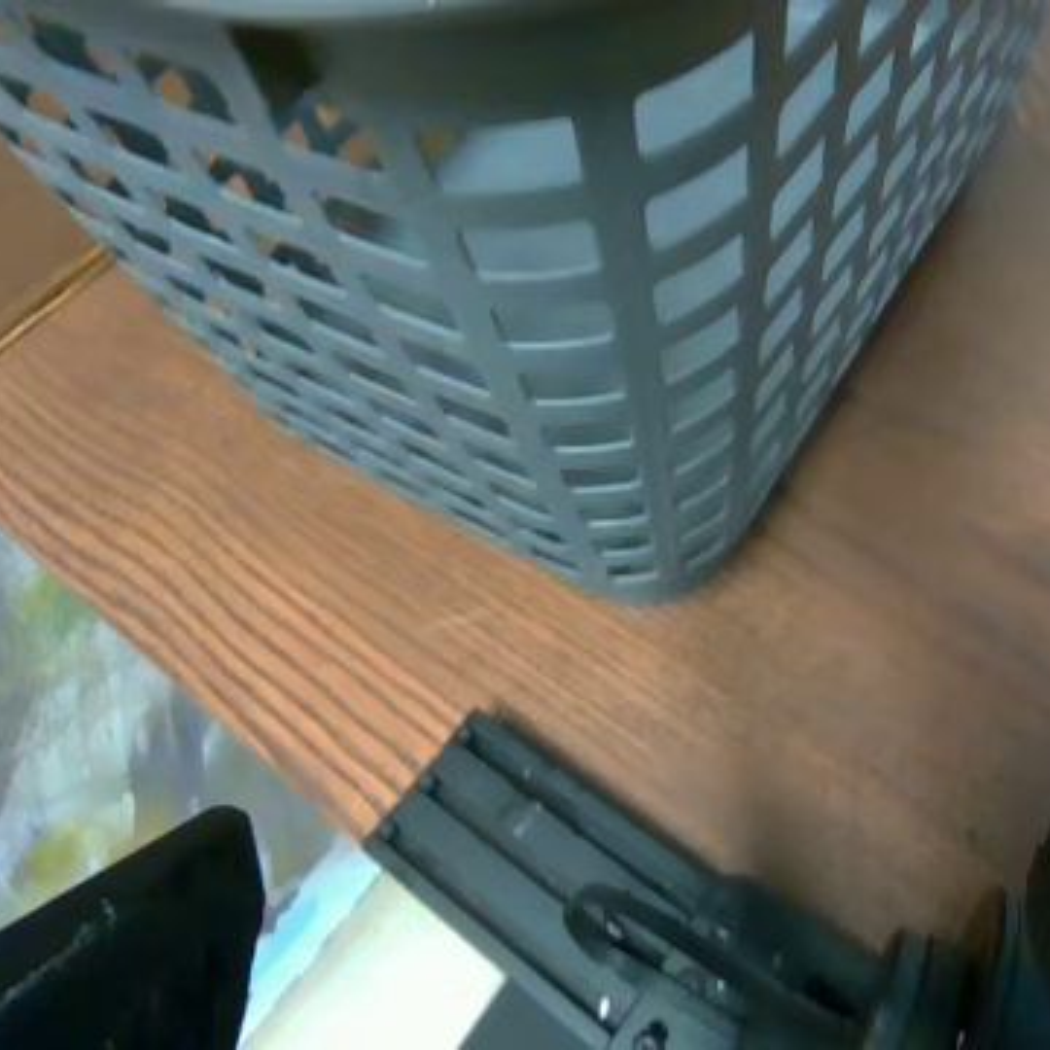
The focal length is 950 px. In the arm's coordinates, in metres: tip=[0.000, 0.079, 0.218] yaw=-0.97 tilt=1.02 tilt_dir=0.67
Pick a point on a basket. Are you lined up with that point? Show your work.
Basket: pixel (523, 228)
Where the gripper would land if it went straight down: (713, 1033)
Gap right in the picture ≈ -0.022 m
Gap up in the picture ≈ 0.115 m
Picture right, in the arm's axes = (cos(yaw), sin(yaw)) = (cos(-0.97), sin(-0.97)) = (0.565, -0.825)
Picture up, in the arm's axes = (-sin(yaw), cos(yaw)) = (0.825, 0.565)
Move = gap right × picture right + gap up × picture up = -0.022 × (0.565, -0.825) + 0.115 × (0.825, 0.565) = (0.082, 0.083) m
Goal = tip + move = (0.000, 0.079) + (0.082, 0.083) = (0.082, 0.162) m
Length of the move = √(0.082² + 0.083²) = 0.117 m
Lined up (within 0.02 m)? 0.117 ≥ 0.02, so no
